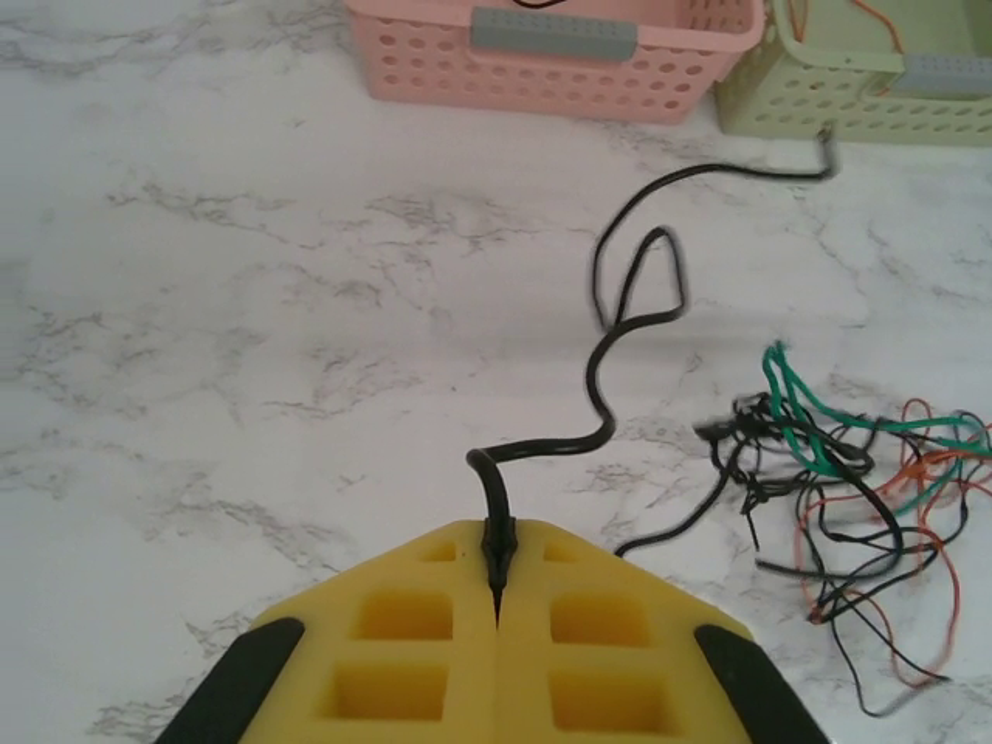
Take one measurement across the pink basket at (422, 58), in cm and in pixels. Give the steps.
Real size ≈ 19.5 cm
Edge pixels: (363, 62), (735, 62)
Apparent size = 735 - 363 = 372 px
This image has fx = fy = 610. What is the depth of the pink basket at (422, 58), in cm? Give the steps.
Distance from the camera = focal length · real size / apparent size = 610 · 19.5 / 372 = 32.0 cm
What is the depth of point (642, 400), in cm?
33.1
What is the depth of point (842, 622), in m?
0.313
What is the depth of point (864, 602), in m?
0.317
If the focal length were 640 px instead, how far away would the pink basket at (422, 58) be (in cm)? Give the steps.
Distance from the camera = focal length · real size / apparent size = 640 · 19.5 / 372 = 33.5 cm
